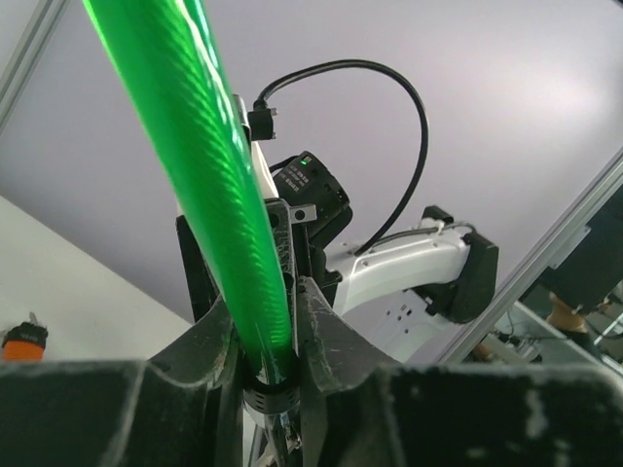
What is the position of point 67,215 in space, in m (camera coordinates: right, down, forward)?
(-0.505, -0.037, 0.825)

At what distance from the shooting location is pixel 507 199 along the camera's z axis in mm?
851

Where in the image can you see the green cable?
(187, 146)

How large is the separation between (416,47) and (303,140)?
26.7cm

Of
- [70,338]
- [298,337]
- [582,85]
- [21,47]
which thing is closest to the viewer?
[298,337]

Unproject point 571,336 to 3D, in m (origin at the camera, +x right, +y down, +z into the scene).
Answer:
(0.599, 0.238, 1.008)

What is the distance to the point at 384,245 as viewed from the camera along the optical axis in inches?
17.46

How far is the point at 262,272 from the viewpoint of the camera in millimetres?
82

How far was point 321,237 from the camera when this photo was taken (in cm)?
34.5

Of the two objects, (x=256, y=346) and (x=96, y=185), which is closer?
(x=256, y=346)

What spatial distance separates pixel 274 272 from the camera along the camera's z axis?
0.280 ft

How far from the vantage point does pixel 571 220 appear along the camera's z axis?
849 mm

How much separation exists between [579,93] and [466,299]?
56.7cm

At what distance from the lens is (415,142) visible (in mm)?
821

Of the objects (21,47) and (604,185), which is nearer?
(21,47)

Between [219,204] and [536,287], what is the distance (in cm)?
106.3

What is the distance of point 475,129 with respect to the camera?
820mm

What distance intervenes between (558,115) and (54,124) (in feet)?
3.190
